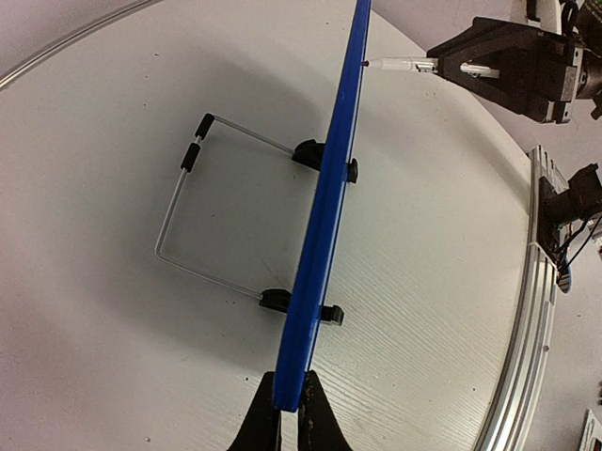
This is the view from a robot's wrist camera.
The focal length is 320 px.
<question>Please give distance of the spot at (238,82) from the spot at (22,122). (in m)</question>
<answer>0.25 m</answer>
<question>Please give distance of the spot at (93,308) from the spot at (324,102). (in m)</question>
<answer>0.35 m</answer>
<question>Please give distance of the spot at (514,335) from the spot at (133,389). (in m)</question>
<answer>0.47 m</answer>
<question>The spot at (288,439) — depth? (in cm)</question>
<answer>23 cm</answer>
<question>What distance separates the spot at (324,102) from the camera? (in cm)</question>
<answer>39 cm</answer>
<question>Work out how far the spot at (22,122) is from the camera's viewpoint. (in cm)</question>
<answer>24 cm</answer>
